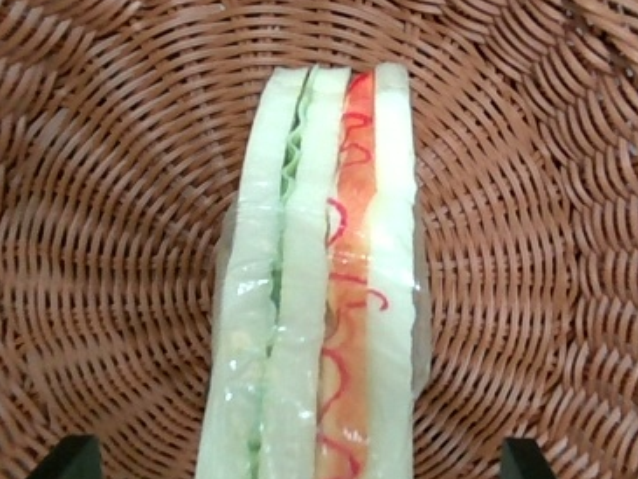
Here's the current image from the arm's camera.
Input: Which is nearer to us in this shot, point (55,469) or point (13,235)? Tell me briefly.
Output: Of point (55,469) and point (13,235), nearest the camera position is point (55,469).
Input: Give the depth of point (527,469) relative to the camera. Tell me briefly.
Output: The distance from the camera to point (527,469) is 129 mm.
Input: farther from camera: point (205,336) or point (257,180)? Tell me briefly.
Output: Of point (205,336) and point (257,180), the one with the larger depth is point (205,336).
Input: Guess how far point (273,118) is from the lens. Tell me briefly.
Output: Seen from the camera, point (273,118) lies at a depth of 206 mm.
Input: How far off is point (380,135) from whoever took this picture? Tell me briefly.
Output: From the lens, point (380,135) is about 199 mm away.
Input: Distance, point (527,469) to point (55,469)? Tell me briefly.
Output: The direct distance between point (527,469) and point (55,469) works out to 91 mm.
